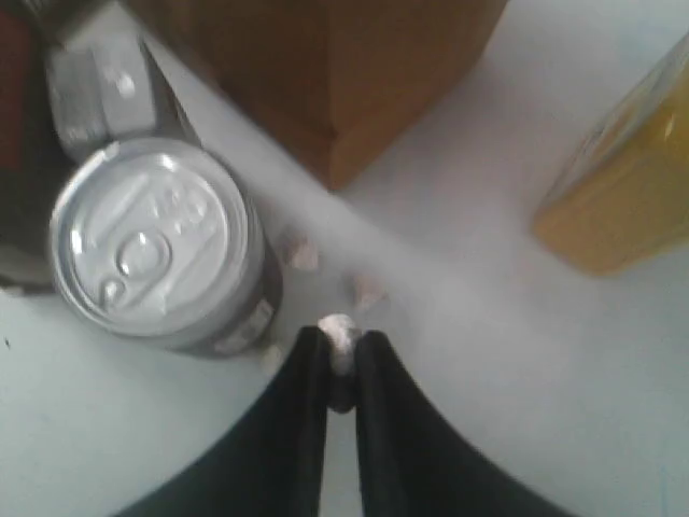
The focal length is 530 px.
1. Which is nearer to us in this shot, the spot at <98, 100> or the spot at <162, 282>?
spot at <162, 282>
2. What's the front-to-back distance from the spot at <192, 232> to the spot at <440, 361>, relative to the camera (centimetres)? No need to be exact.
11
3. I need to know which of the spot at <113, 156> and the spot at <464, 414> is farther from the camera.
spot at <464, 414>
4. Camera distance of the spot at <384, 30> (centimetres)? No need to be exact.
22
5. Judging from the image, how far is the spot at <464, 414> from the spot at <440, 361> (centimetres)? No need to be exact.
3
